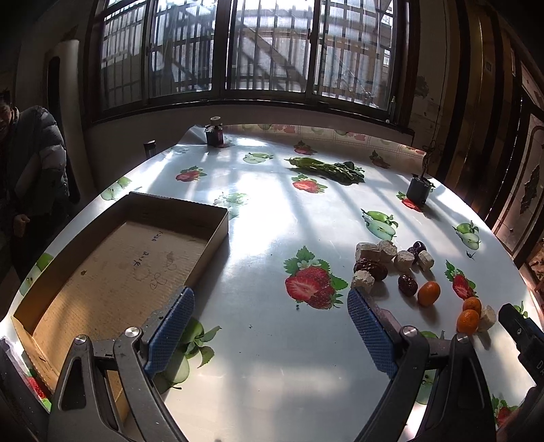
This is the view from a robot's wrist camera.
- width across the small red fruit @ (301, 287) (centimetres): 3.9
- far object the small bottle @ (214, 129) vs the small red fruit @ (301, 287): small bottle
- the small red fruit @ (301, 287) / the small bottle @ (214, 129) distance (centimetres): 58.4
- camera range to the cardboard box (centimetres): 25.3
